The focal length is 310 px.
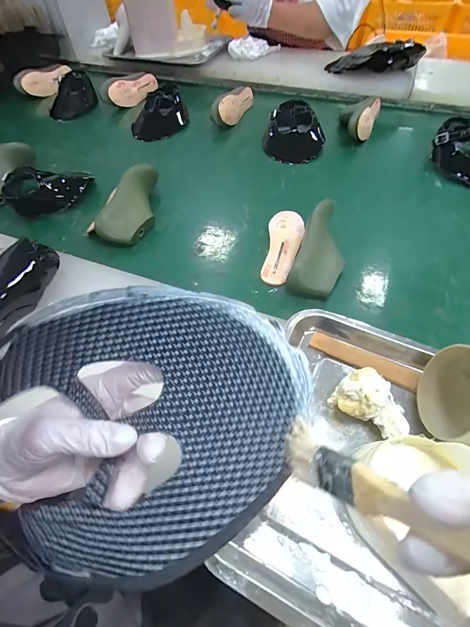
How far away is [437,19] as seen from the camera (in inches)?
53.71

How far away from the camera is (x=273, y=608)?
0.776 feet

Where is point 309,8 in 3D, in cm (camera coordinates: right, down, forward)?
(20.5, -83.8, 86.7)

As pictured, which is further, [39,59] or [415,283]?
[39,59]

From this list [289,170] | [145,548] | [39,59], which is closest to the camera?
[145,548]

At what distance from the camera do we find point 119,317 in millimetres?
199

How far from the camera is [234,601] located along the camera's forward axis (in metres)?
0.34

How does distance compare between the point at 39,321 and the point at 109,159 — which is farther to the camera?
the point at 109,159

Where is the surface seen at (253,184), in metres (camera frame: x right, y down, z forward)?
(0.041, -0.283, 0.693)

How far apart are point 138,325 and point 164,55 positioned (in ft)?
3.79

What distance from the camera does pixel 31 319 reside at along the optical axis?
0.17 m

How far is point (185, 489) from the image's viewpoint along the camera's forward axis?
184 millimetres

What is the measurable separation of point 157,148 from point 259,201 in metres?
0.37

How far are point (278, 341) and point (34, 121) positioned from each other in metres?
1.33

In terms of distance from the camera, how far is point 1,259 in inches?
16.30

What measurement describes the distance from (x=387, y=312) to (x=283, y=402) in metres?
0.35

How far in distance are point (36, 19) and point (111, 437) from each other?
154.9 centimetres

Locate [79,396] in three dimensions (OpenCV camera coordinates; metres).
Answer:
(-0.104, 0.055, 0.211)

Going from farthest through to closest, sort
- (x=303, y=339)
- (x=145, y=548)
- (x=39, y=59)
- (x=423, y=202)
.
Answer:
(x=39, y=59) > (x=423, y=202) > (x=303, y=339) > (x=145, y=548)

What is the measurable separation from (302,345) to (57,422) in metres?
0.28

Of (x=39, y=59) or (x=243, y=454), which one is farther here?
(x=39, y=59)

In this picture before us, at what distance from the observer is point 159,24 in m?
0.91

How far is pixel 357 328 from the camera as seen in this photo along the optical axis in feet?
1.26
